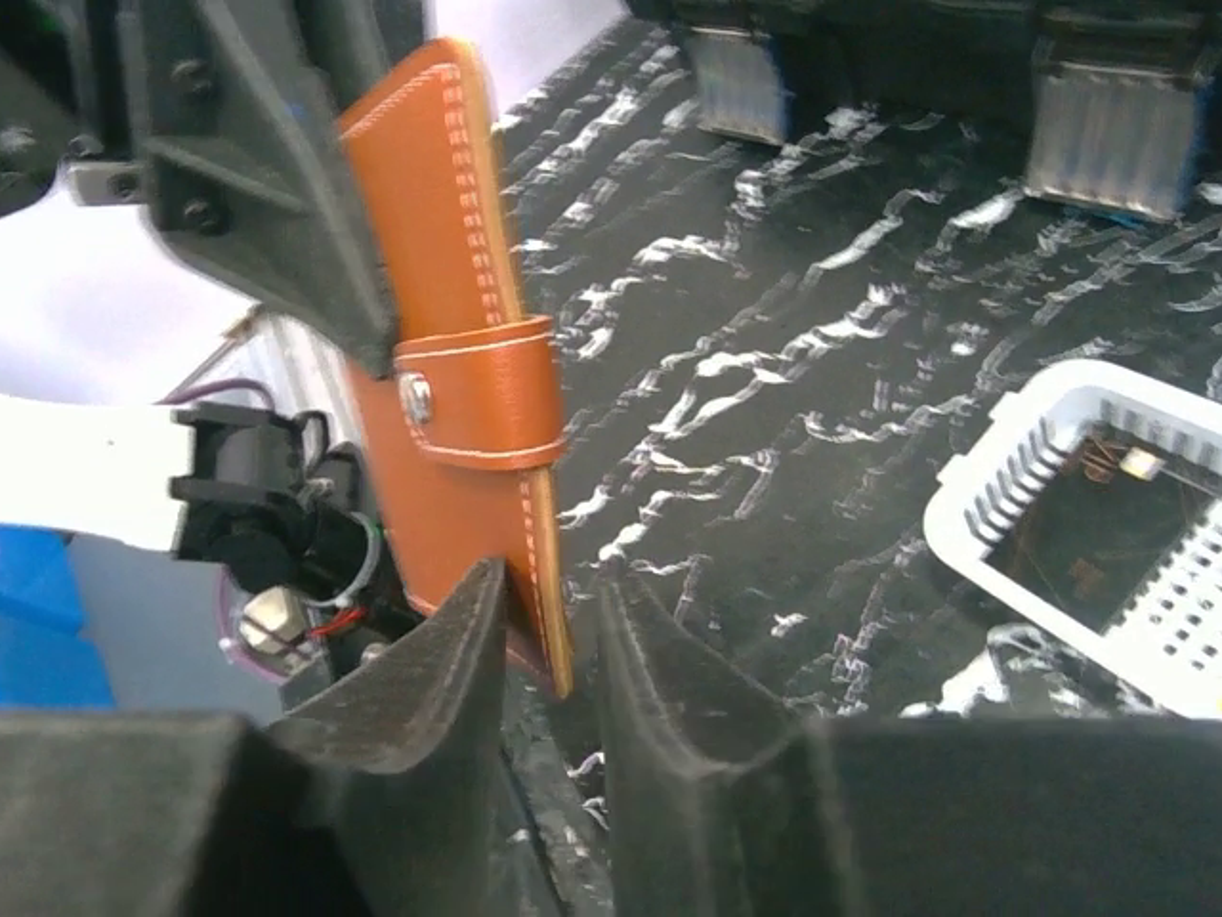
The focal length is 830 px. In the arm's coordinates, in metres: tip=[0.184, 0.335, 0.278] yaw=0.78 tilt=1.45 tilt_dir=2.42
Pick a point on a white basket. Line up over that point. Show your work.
White basket: at (1215, 591)
Spot straight below the gripper: (550, 573)
Offset right in the image ≈ 0.150 m
Offset up in the image ≈ 0.062 m, ignoring height (the point only appears below the landing spot because of the viewpoint)
Image right, in the arm's axes = (cos(yaw), sin(yaw)) = (cos(0.78), sin(0.78)) = (0.711, 0.703)
Image up, in the arm's axes = (-sin(yaw), cos(yaw)) = (-0.703, 0.711)
Move = offset right × image right + offset up × image up = 0.150 × (0.711, 0.703) + 0.062 × (-0.703, 0.711) = (0.063, 0.150) m
New position = tip + move = (0.184, 0.335) + (0.063, 0.150) = (0.247, 0.485) m
Length of the move = √(0.063² + 0.150²) = 0.163 m
Lined up to begin with (within 0.02 m)? 0.163 ≥ 0.02, so no
